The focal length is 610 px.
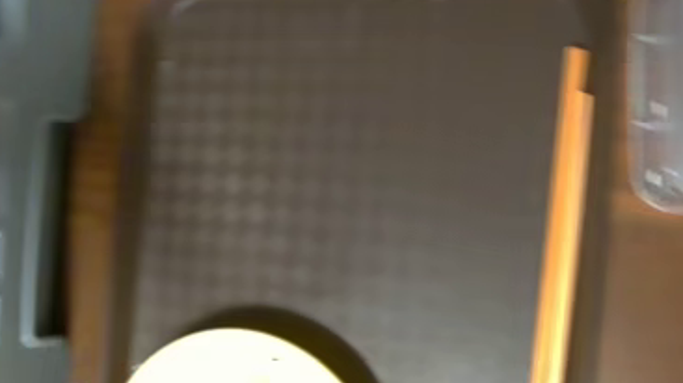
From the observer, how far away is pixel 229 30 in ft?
1.308

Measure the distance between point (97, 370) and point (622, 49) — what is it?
0.385 m

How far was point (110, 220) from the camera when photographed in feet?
1.378

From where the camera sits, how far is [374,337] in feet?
1.153

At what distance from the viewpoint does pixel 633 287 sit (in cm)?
30.7

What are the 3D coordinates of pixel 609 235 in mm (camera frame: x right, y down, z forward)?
(144, 23, 313)

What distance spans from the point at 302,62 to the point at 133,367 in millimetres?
229

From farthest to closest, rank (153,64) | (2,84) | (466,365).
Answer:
(153,64), (2,84), (466,365)

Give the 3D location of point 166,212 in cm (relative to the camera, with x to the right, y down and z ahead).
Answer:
(-11.4, 1.5, 40.6)

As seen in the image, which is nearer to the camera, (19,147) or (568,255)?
(568,255)

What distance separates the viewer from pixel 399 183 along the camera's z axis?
1.158ft

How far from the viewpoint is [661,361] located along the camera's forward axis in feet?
0.984

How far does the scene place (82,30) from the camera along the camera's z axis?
1.408ft

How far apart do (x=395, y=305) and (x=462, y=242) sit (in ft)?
0.177

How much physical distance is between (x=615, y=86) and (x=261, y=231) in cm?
22.2

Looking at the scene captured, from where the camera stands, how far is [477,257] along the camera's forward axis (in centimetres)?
33.4

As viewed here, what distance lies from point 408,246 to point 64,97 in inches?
9.87

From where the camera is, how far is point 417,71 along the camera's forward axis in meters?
0.354

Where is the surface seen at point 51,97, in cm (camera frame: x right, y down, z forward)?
(-18.7, -6.0, 40.7)

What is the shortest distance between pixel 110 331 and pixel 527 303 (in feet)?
0.899

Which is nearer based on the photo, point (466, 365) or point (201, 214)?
point (466, 365)

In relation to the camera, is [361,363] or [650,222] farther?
[361,363]

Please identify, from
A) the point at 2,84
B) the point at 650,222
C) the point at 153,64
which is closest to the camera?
the point at 650,222
